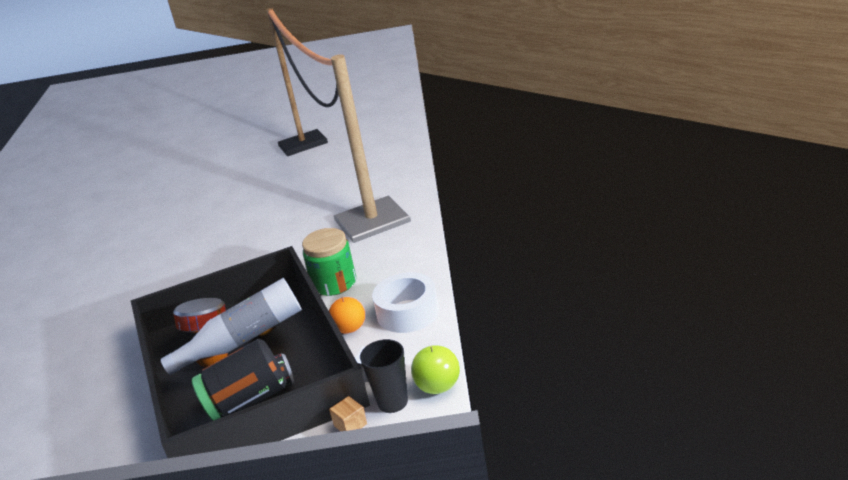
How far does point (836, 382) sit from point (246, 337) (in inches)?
73.01

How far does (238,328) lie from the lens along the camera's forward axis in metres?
1.430

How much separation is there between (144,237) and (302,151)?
438 millimetres

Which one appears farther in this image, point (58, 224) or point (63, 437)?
point (58, 224)

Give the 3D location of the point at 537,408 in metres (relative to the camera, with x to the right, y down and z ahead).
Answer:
(0.334, 0.496, 2.656)

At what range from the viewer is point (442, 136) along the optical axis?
426.4 cm

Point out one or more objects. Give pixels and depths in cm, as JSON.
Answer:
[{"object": "cube", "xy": [348, 415], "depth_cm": 131.4}, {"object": "jar", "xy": [329, 261], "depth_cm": 159.3}]

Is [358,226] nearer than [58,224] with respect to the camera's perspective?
Yes

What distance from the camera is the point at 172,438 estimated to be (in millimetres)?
1272

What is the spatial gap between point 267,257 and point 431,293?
1.080 feet

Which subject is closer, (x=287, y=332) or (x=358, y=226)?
(x=287, y=332)

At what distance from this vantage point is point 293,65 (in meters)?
1.990

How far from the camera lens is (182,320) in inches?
58.66

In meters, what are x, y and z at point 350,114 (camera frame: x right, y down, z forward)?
(-0.138, -0.236, 1.698)

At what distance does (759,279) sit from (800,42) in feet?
3.612

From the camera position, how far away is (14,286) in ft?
6.026

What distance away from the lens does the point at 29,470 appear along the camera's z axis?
1372mm

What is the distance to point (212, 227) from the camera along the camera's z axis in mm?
1919
